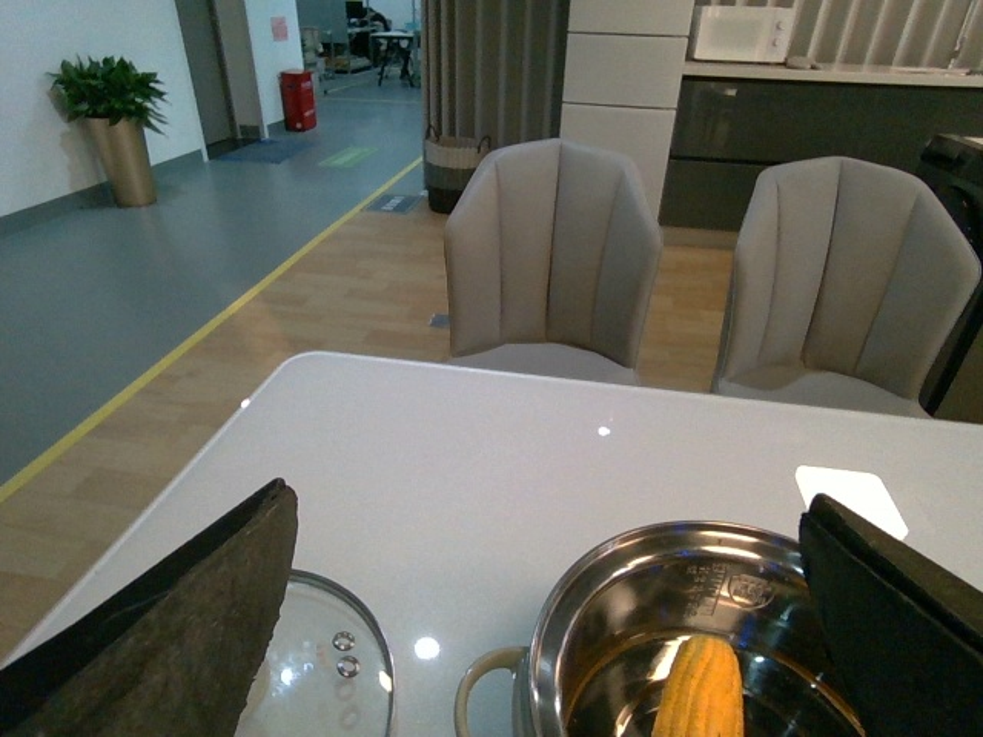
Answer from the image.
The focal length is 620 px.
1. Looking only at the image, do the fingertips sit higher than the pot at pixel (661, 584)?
Yes.
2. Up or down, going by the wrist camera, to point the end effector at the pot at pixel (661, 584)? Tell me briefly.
Direction: down.
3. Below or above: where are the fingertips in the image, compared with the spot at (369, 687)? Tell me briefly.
The fingertips appear above the spot at (369, 687) in the image.
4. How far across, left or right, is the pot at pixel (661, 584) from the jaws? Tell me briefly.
Close to 10.0 cm right.
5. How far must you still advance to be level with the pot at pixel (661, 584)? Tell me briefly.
About 19.2 cm.
